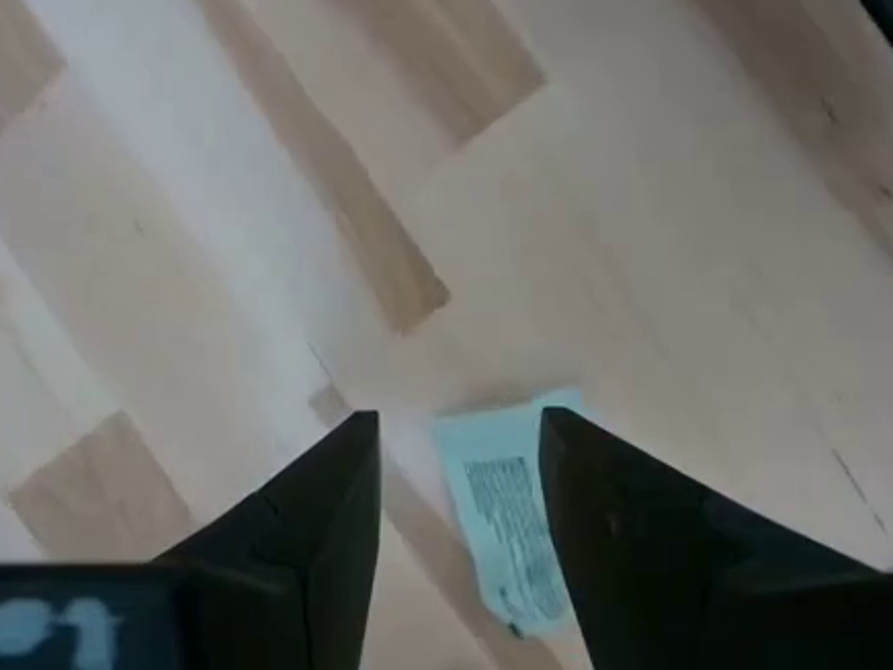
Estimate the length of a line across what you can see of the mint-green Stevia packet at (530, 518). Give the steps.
Actual size ≈ 5.3 cm
Opposite edges: (504, 407), (556, 630)
Size in the image = √((556 − 504)² + (630 − 407)²) = 229 px
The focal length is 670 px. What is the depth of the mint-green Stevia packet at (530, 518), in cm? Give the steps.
Depth = focal length × actual size / size in the image = 670 × 5.3 / 229 = 15.5 cm
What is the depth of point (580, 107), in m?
0.13
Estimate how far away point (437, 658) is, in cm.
15.7
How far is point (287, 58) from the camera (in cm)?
14.5
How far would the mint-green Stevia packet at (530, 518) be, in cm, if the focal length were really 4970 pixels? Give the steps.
Depth = focal length × actual size / size in the image = 4970 × 5.3 / 229 = 115.0 cm
